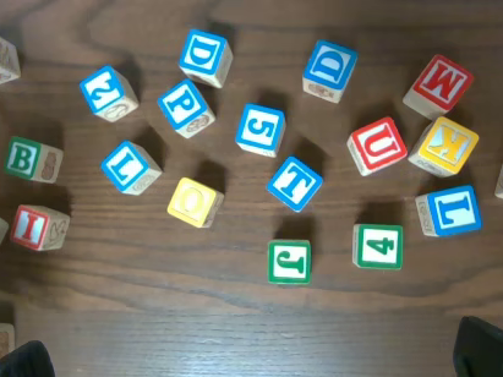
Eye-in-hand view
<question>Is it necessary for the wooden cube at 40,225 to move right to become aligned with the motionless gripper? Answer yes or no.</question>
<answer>Yes</answer>
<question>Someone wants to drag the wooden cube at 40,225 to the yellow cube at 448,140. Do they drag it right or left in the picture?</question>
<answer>Right</answer>
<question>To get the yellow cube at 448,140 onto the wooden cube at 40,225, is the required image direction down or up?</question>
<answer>Down</answer>
